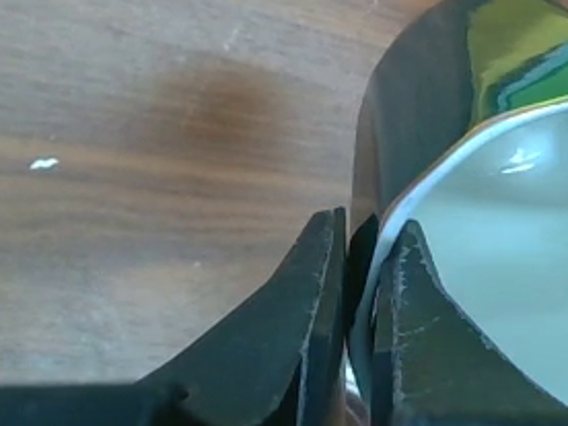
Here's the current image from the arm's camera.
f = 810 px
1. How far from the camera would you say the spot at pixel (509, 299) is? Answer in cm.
16.2 cm.
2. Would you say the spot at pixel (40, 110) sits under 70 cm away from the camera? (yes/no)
Yes.
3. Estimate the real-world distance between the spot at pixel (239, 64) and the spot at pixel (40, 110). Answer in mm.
74 mm.
